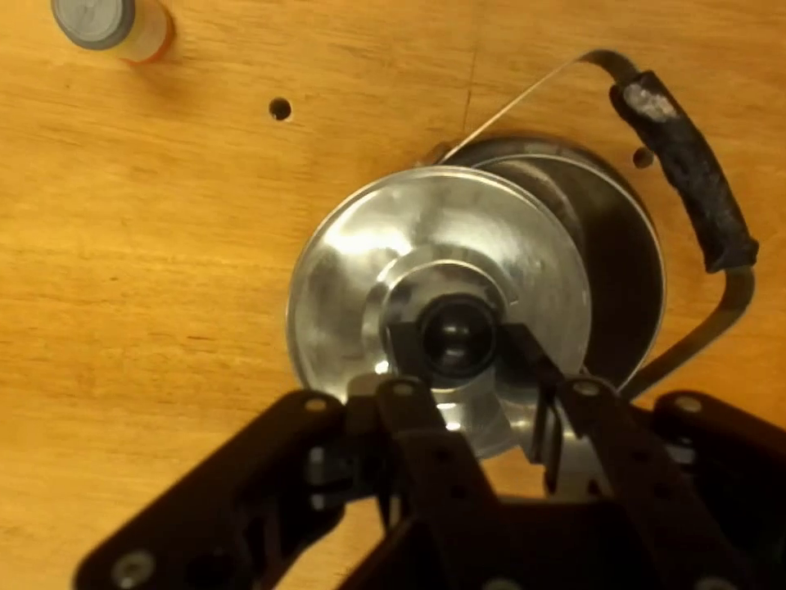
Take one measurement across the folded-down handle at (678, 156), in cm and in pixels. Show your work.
True size: about 7.3 cm
Edge pixels: (633, 77), (741, 267)
Apparent size = sqrt((741 - 633)^2 + (267 - 77)^2) = 219 px
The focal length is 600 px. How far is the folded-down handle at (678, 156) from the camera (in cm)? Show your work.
Distance = focal length * true size / apparent size = 600 * 7.3 / 219 = 20.0 cm
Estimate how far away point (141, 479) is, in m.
0.300
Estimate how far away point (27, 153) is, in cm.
26.3
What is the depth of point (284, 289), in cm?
27.5
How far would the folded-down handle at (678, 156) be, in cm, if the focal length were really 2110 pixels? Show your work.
Distance = focal length * true size / apparent size = 2110 * 7.3 / 219 = 70.3 cm
